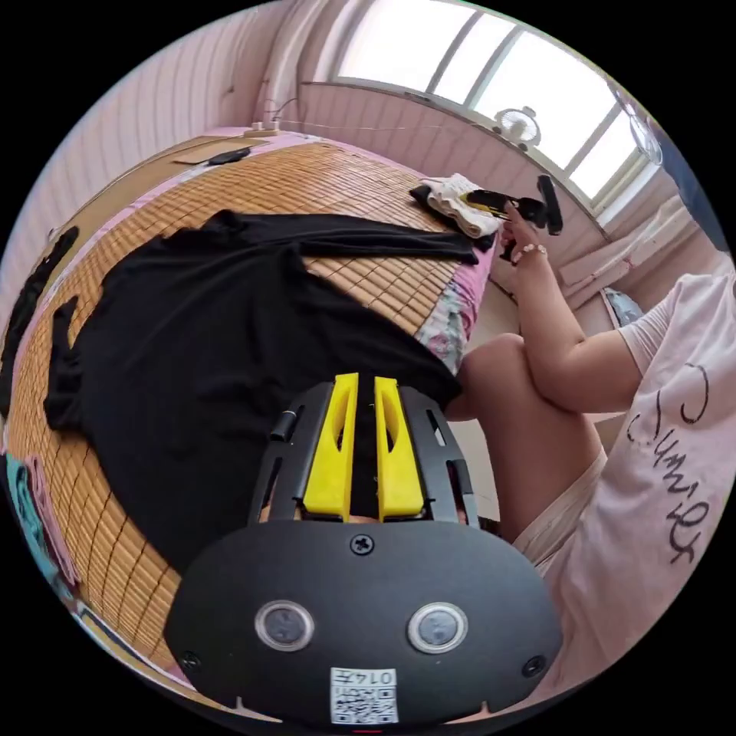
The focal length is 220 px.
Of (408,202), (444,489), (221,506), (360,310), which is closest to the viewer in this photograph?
(444,489)

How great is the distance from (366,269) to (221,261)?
241mm

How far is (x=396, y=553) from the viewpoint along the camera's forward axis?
0.044 metres

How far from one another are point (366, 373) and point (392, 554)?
0.240 metres

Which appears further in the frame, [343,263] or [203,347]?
[343,263]

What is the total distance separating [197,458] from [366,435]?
0.677ft

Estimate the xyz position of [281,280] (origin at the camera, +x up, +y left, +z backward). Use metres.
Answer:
(0.143, 0.133, -0.286)

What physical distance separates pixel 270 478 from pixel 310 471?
0.015 metres

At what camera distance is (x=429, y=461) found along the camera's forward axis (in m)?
0.075

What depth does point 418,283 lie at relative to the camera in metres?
0.369

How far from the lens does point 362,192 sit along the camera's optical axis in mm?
465

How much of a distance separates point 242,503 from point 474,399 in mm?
365

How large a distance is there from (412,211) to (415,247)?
20.2 centimetres

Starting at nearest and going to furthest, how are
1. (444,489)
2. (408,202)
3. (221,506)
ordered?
(444,489) < (221,506) < (408,202)

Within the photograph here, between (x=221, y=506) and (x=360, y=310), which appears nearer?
(x=221, y=506)

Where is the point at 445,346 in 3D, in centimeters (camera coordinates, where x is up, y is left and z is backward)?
(5.0, -12.1, -33.9)

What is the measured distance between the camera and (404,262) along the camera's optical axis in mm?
380

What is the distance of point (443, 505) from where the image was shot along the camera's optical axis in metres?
0.060

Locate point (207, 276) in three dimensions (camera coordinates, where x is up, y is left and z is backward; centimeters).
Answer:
(15.3, 25.0, -25.1)

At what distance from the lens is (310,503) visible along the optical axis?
0.060 m

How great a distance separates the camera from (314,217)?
361 mm

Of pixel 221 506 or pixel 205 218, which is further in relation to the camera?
pixel 205 218

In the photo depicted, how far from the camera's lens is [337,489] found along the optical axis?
2.56 inches
